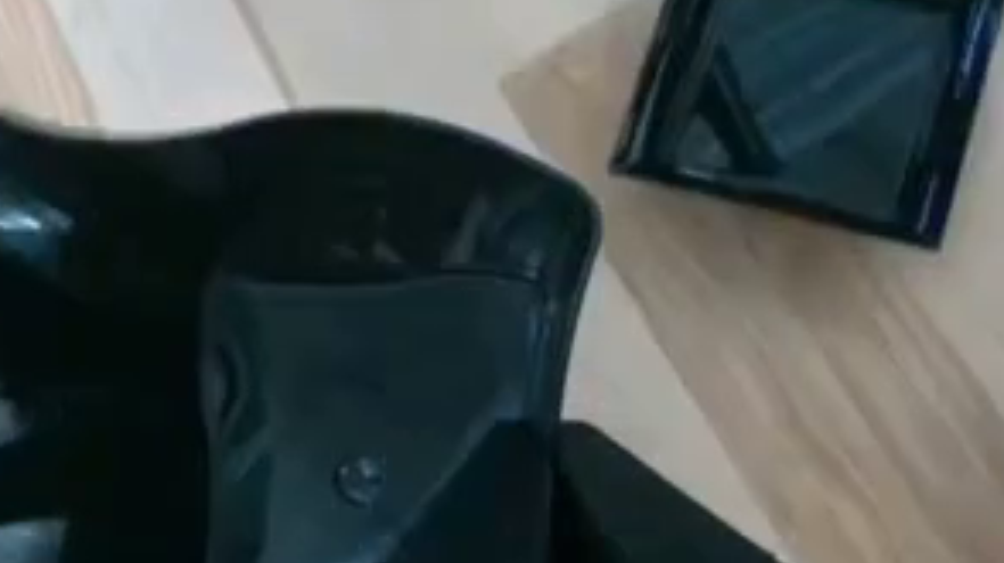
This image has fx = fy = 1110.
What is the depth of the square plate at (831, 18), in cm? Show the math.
True span ≈ 6.2 cm
Opposite edges: (659, 23), (978, 99)
Span in pixels = √((978 - 659)² + (99 - 23)²) = 328 px
Distance = focal length · true span / span in pixels = 1110 · 6.2 / 328 = 21.0 cm
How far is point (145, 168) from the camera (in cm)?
12.7
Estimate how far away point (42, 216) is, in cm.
12.9
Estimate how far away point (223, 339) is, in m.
0.127
